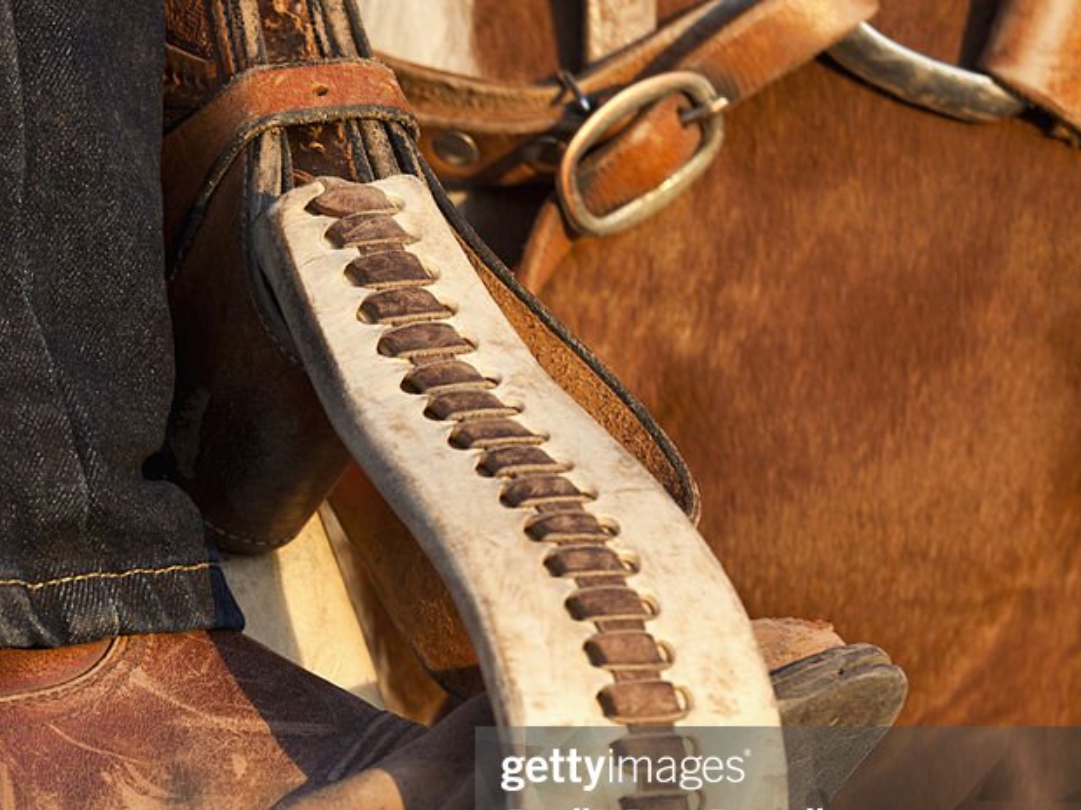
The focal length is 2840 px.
What's the range from the camera to the white leather stirrup cover located at (496, 529)? In mm, please. Just the number.
563
How far is the metal buckle located at (620, 117) from me, looking through this camera? In mm, please. Just the number.
705
Check: the spot at pixel (645, 9) nearer than 400 mm to camera? Answer yes or no.
no
